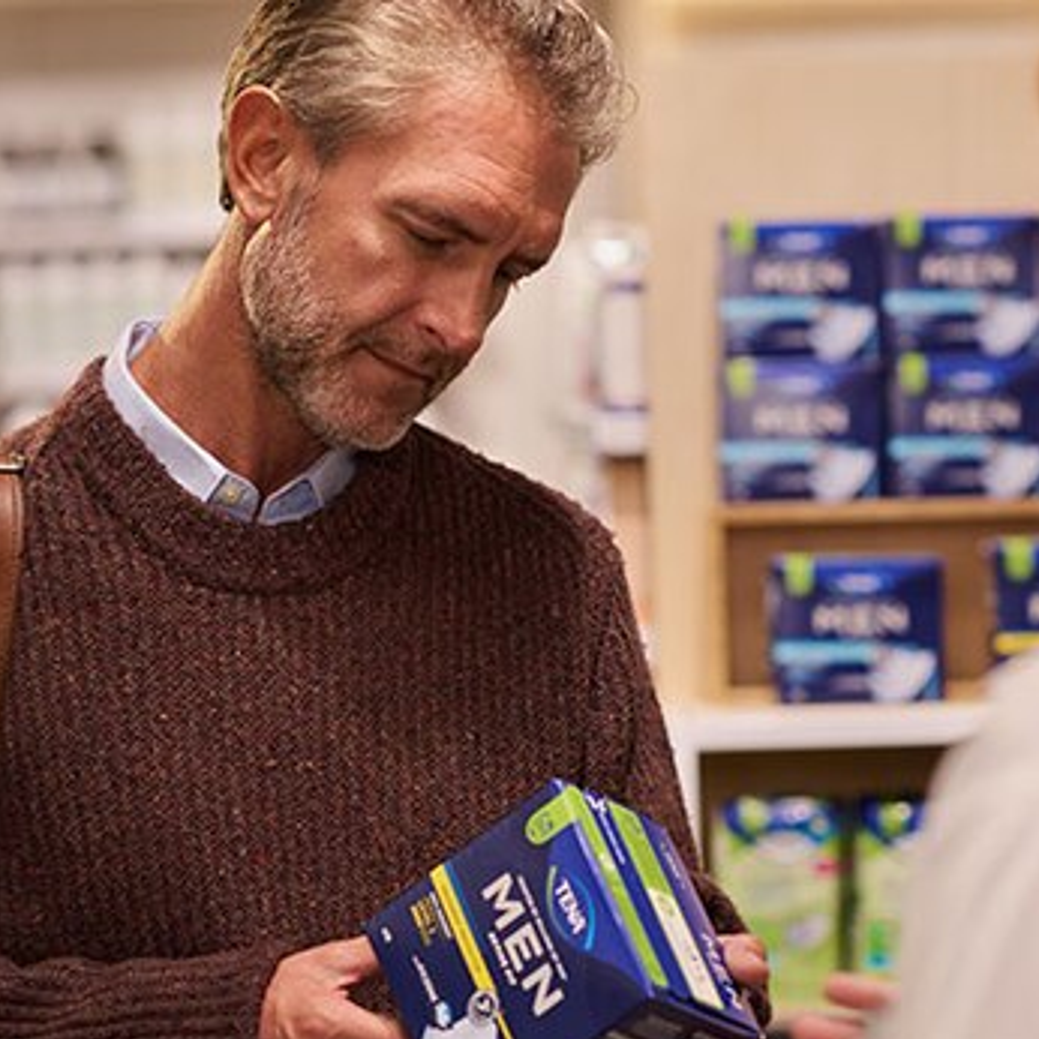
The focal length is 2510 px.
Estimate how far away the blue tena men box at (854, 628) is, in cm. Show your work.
Endpoints: (767, 628), (944, 628)
True size ≈ 25.8 cm
Size in the image = 944 - 767 = 177 px
Depth = focal length · true size / size in the image = 2510 · 25.8 / 177 = 365.9 cm
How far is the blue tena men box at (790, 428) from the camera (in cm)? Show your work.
Endpoints: (719, 428), (882, 428)
True size ≈ 24.1 cm
Size in the image = 882 - 719 = 163 px
Depth = focal length · true size / size in the image = 2510 · 24.1 / 163 = 371.1 cm
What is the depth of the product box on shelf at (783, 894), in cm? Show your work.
Endpoints: (780, 796), (780, 1019)
True size ≈ 33.0 cm
Size in the image = 1019 - 796 = 223 px
Depth = focal length · true size / size in the image = 2510 · 33.0 / 223 = 371.4 cm
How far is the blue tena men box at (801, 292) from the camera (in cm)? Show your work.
Endpoints: (718, 292), (881, 292)
True size ≈ 24.0 cm
Size in the image = 881 - 718 = 163 px
Depth = focal length · true size / size in the image = 2510 · 24.0 / 163 = 369.6 cm
